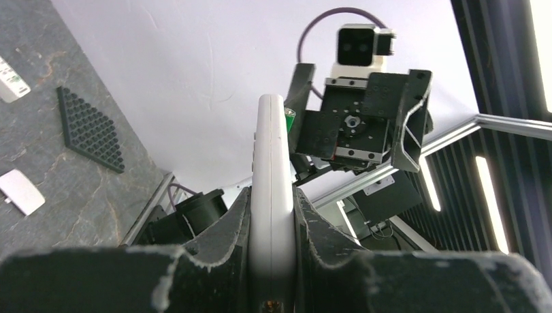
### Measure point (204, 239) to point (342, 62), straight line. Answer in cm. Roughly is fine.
Estimated: 30 centimetres.

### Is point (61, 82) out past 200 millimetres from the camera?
Yes

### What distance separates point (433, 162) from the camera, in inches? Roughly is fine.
That's 150 inches.

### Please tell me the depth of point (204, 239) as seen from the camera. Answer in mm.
That's 84 millimetres.

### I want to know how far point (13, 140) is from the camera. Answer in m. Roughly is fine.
0.36 metres from the camera.

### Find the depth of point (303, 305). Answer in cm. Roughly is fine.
Roughly 7 centimetres from the viewpoint.

